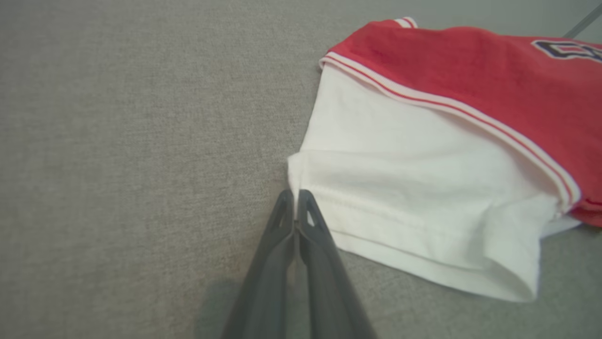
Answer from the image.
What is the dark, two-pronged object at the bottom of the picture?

A robot gripper

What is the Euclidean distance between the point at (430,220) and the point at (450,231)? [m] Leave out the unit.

0.011

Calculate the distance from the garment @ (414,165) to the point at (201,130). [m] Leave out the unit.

0.108

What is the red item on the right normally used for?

Wearing on the body

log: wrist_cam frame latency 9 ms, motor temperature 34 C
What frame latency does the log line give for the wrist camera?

The log gives a frame latency of 9 ms.

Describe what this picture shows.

A dark gripper is at the edge of some white cloth, which lies with a red piece of clothing with white trim on a plain grey fabric surface.

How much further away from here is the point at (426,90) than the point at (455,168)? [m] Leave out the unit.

0.024

